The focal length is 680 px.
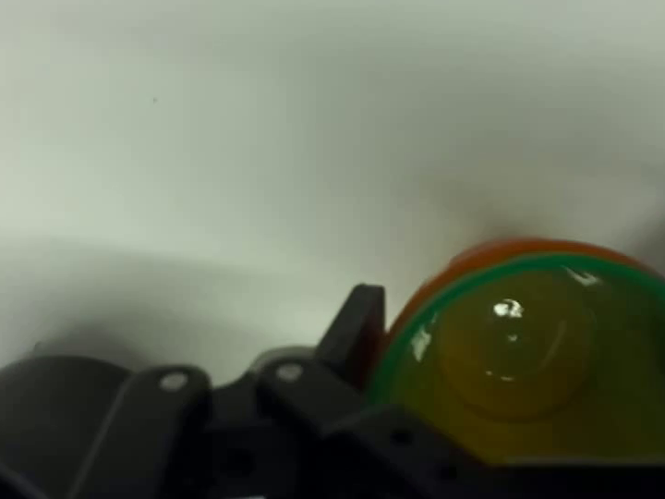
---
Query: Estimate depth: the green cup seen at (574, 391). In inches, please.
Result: 7.4
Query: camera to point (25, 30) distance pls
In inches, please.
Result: 9.1
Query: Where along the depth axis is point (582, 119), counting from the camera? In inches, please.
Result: 8.2
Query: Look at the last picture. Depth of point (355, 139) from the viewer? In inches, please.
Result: 8.7
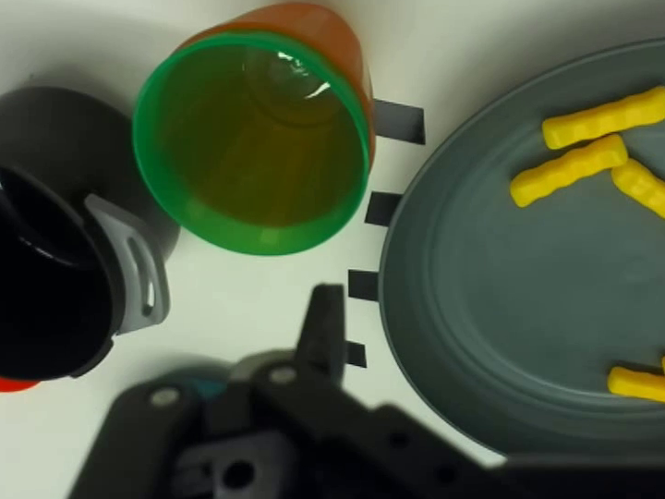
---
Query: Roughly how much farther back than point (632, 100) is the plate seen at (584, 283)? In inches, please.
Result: 2.6
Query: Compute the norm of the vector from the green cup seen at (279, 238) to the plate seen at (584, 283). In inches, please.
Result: 6.6
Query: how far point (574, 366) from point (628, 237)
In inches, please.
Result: 3.3
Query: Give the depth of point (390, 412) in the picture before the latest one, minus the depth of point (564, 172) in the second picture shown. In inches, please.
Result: -7.5
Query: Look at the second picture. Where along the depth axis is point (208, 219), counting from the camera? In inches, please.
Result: 9.9
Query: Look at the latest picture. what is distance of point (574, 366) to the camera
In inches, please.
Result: 14.2
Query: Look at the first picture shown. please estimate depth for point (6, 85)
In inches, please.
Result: 9.3
